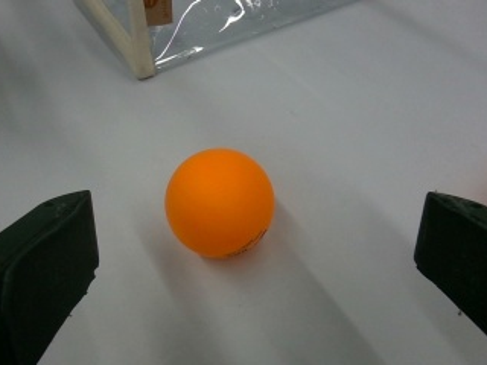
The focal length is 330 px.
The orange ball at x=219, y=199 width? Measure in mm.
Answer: 38
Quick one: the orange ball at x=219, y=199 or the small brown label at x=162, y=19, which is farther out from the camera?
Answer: small brown label
